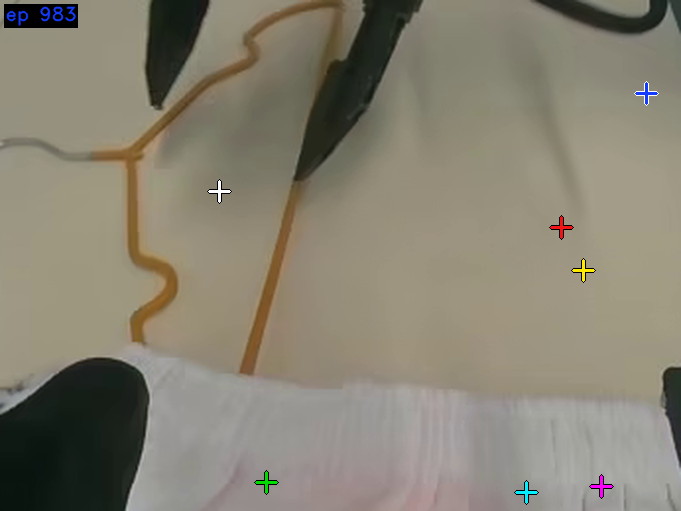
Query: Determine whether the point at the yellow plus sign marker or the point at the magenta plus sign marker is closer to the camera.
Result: The point at the magenta plus sign marker.
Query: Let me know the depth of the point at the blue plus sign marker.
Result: 35.1 cm.
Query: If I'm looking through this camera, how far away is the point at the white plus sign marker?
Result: 32.7 cm.
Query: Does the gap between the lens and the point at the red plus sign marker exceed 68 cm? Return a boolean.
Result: False
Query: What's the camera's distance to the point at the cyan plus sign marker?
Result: 20.4 cm.
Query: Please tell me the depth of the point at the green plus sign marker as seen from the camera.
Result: 21.5 cm.
